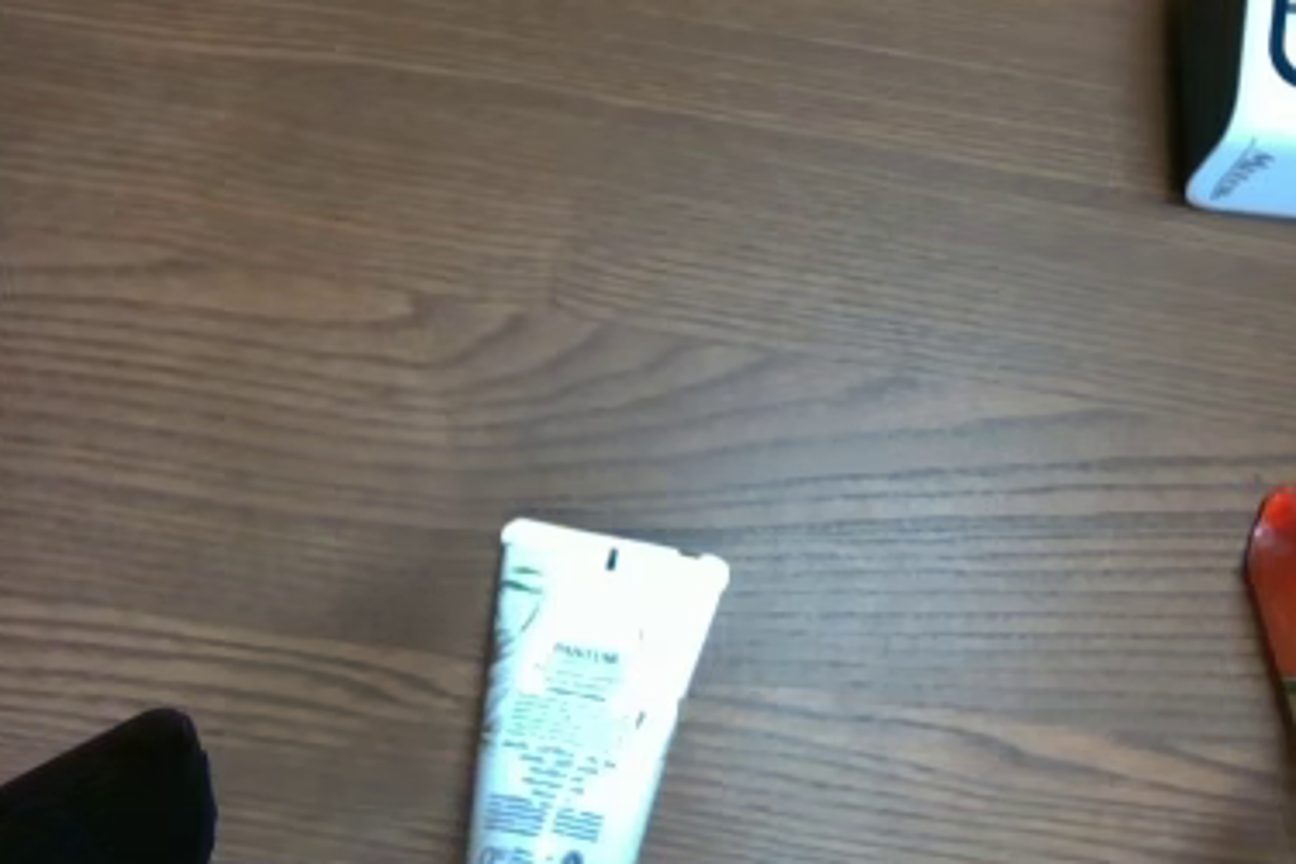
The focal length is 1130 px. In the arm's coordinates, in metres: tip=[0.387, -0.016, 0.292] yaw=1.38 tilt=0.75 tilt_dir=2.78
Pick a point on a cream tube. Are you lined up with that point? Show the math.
Cream tube: pixel (606, 606)
Going straight down, the gripper lands at: (639, 718)
Error right in the picture ≈ -0.013 m
Error up in the picture ≈ 0.035 m
Picture right, in the arm's axes = (cos(yaw), sin(yaw)) = (cos(1.38), sin(1.38)) = (0.190, 0.982)
Picture up, in the arm's axes = (-sin(yaw), cos(yaw)) = (-0.982, 0.190)
Move = error right × picture right + error up × picture up = -0.013 × (0.190, 0.982) + 0.035 × (-0.982, 0.190) = (-0.037, -0.006) m
New position = tip + move = (0.387, -0.016) + (-0.037, -0.006) = (0.350, -0.022) m
Distance to move = √((-0.037)² + (-0.006)²) = 0.037 m
Lined up (within 0.02 m)? 0.037 ≥ 0.02, so no
